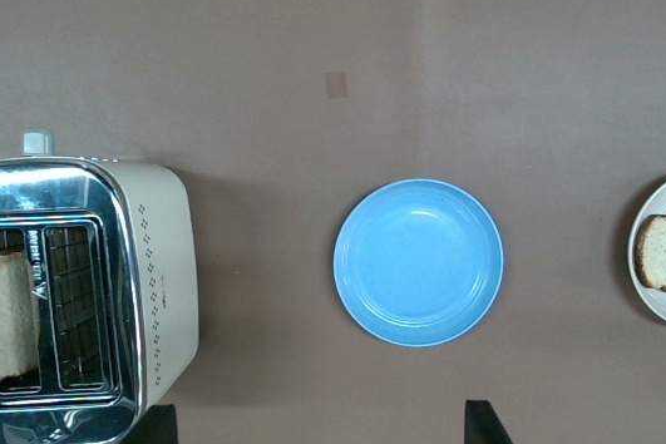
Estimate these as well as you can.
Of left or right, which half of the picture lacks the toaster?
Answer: Right.
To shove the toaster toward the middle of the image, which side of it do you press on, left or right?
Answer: Left.
